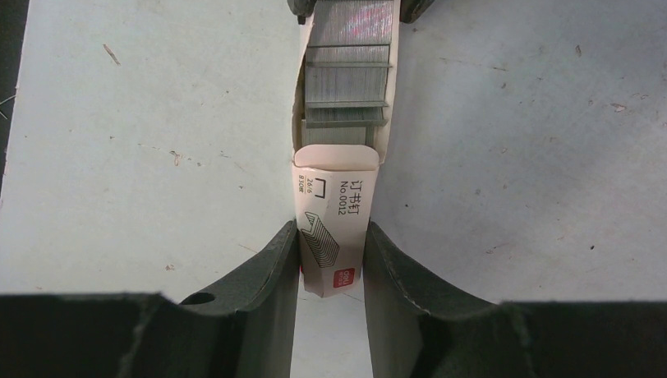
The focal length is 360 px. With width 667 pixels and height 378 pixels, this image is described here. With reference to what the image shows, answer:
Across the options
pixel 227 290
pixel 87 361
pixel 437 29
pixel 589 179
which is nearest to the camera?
pixel 87 361

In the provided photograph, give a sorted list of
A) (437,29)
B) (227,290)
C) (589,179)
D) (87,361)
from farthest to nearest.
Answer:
(589,179)
(437,29)
(227,290)
(87,361)

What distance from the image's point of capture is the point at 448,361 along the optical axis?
0.05 m

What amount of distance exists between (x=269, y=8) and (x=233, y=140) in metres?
0.05

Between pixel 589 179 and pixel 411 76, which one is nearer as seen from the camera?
pixel 411 76

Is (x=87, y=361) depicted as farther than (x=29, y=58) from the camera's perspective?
No

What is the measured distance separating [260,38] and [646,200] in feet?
0.55

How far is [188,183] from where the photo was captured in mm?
141

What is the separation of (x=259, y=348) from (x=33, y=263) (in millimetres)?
159

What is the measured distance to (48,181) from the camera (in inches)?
5.49

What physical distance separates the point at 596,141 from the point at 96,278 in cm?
22.3

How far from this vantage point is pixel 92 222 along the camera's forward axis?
150 millimetres

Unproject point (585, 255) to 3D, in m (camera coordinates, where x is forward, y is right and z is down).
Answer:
(0.162, 0.117, 0.031)

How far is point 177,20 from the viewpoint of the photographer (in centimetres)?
11.1

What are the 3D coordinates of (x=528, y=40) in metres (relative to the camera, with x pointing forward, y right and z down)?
(0.115, 0.064, -0.049)

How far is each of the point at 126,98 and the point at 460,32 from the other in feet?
0.38

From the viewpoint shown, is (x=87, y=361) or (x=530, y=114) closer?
(x=87, y=361)

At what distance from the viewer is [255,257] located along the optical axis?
0.327 ft

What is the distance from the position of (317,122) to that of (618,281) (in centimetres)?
16.9

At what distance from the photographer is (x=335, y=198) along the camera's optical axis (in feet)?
0.39

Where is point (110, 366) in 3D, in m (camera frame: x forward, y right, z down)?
(0.030, -0.019, 0.015)

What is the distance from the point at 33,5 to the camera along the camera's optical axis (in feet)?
0.36

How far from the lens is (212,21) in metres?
0.11
